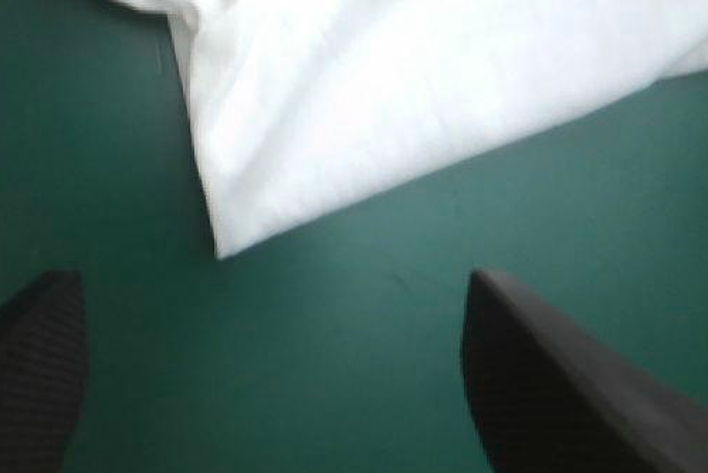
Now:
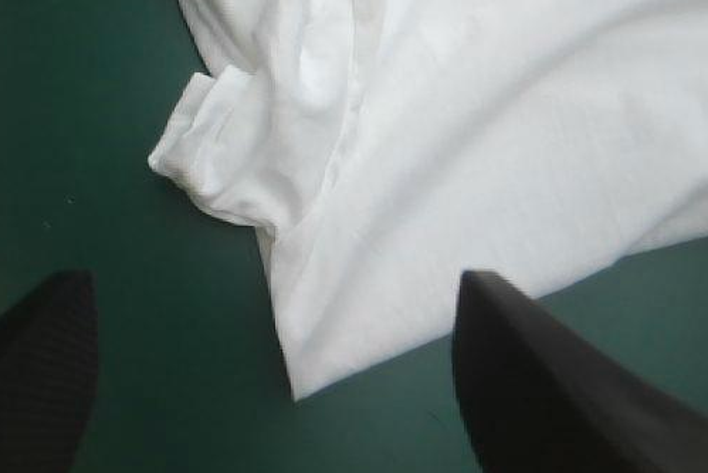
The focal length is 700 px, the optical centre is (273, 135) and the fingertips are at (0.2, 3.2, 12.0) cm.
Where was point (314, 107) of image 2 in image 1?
out of view
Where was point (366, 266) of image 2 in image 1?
[325, 77]
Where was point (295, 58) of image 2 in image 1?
out of view
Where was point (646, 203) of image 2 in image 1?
[706, 2]
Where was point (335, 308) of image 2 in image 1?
[279, 134]
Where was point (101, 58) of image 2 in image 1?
out of view
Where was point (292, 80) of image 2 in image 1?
out of view
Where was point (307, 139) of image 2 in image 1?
out of view
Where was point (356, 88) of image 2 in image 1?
out of view
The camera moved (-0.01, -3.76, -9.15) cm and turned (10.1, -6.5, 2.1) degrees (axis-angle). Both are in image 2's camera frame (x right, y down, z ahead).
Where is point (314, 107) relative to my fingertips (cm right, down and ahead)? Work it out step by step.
In image 1: out of view, so can't triangulate
Estimated depth ≈ 29.0 cm
Right of the camera = (x - centre x) · depth / focal length = (314 - 273) · 29.0 / 700 = 1.7 cm
Down from the camera = (y - centre y) · depth / focal length = (107 - 135) · 29.0 / 700 = -1.2 cm
Offset = (right, down, depth) - fingertips = (1.7, -1.2, 29.0) - (0.2, 3.2, 12.0) = (1.5, -4.4, 17.0) cm
If I closed now, would that point be between the fingertips? no
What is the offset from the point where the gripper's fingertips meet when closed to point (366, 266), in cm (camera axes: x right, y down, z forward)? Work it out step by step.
In image 1: (325, 77)
Lens distortion: small
Without the rotation = (325, 77) rotated by (-10.1, 6.5, -2.1) degrees = (406, 198)
Disparity in y = 198 - 266 = -68 px
Pixels from centre = 198 - 135 = 63 px
Depth = (focal length · move down - pixels from centre · move ahead) / disparity = (700 · (-3.76) - 63 · (-9.15)) / (-68) = (-2632 - (-576.45)) / (-68) = -2055.55 / (-68) = 30.2 cm
Right of the camera = (x - centre x) · depth / focal length = (366 - 273) · 30.2 / 700 = 4.0 cm
Down from the camera = (y - centre y) · depth / focal length = (266 - 135) · 30.2 / 700 = 5.7 cm
Offset = (right, down, depth) - fingertips = (4.0, 5.7, 30.2) - (0.2, 3.2, 12.0) = (3.8, 2.5, 18.2) cm
If I closed now, would that point be between the fingertips? no
